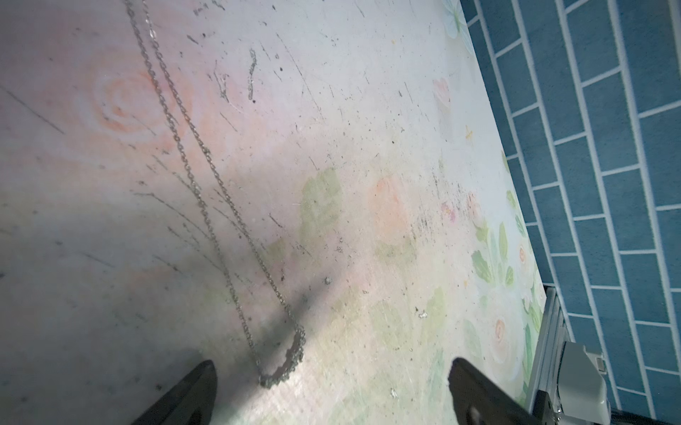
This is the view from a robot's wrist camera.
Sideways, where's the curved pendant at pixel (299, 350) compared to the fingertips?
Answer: 1.7 cm left.
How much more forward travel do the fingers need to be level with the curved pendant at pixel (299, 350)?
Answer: 2.0 cm.
